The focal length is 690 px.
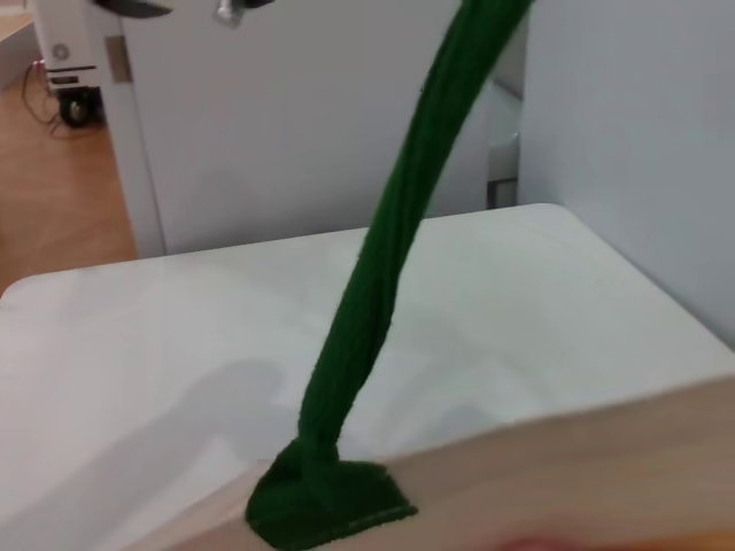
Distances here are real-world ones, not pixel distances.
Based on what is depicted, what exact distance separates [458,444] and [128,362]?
27.5 centimetres

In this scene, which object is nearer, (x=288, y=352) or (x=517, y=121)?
(x=288, y=352)

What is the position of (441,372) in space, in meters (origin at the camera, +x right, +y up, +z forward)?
(0.050, -0.072, 0.525)

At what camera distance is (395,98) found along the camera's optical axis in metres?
0.736

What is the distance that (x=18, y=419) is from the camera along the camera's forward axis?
502 millimetres

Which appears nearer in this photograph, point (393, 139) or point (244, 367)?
point (244, 367)

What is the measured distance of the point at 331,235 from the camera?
73.8 cm

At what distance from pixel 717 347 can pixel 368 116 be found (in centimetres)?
40.4

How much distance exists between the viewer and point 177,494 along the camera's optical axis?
0.432 meters

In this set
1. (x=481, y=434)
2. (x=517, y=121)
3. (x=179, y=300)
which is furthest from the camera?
(x=517, y=121)

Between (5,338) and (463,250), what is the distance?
42.2 cm

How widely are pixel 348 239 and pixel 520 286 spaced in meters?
0.193

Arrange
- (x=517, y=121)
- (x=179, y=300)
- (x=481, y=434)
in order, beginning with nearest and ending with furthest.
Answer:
(x=481, y=434)
(x=179, y=300)
(x=517, y=121)

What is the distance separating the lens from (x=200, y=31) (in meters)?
0.649

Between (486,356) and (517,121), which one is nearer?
(486,356)

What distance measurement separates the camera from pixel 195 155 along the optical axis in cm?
70.1

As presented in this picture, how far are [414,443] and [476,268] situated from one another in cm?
24.6

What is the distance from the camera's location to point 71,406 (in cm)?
51.1

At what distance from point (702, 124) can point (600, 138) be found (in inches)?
6.20

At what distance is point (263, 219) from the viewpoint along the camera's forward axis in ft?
2.475

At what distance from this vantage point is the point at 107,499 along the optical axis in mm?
431

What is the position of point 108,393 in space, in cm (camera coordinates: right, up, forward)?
(-19.9, -8.7, 52.3)

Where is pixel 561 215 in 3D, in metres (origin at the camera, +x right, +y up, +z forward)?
(0.202, 0.067, 0.758)
